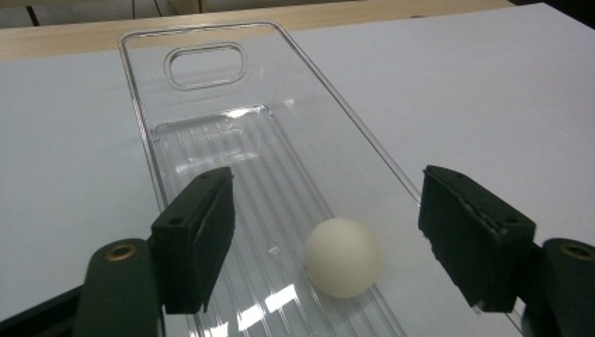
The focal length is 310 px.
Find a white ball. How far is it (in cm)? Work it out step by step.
Pixel: (343, 256)
Endpoints: (343, 218), (343, 298)
Apparent size = 298 − 218 = 80 px
True size ≈ 4.0 cm
Depth = focal length × true size ÷ apparent size = 310 × 4.0 ÷ 80 = 15.5 cm
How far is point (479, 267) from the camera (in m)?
0.07
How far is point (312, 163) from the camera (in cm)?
23.1
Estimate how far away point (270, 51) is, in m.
0.22
